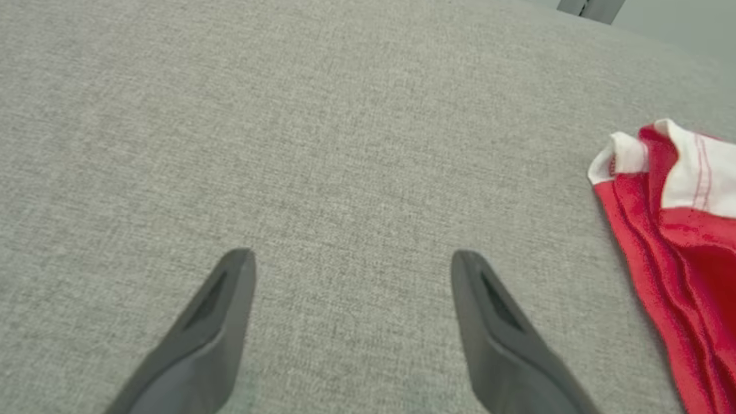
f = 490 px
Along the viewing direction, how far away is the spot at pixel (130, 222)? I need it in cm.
15.2

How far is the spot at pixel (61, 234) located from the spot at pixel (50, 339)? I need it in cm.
3.6

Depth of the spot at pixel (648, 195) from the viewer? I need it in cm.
20.1

